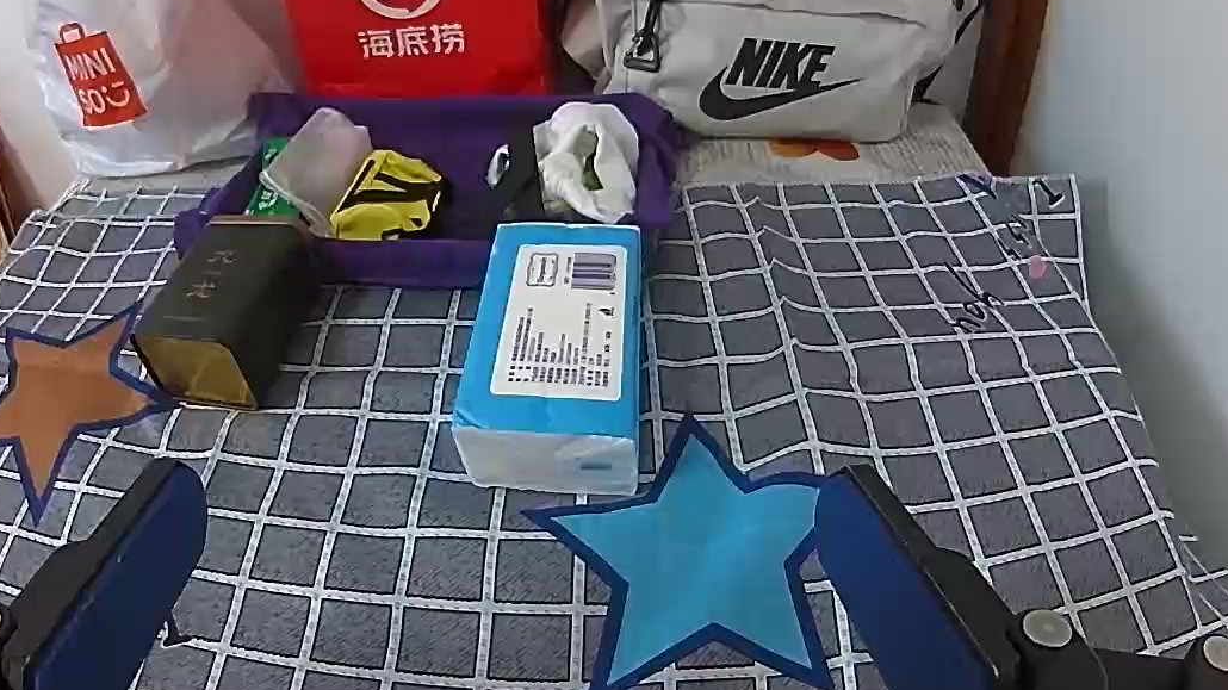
Keeping the orange star at (63,391) visible while masking the blue star at (699,558), from which side of the image should a card slide in: right or left? right
In this frame rotated by 180 degrees, is the blue tissue pack to the right or left of the orange star at (63,391)? left
Suppose the wrist-camera picture is spun 180 degrees. Of the blue star at (699,558) or the blue tissue pack, which ends up closer to the image's top? the blue star
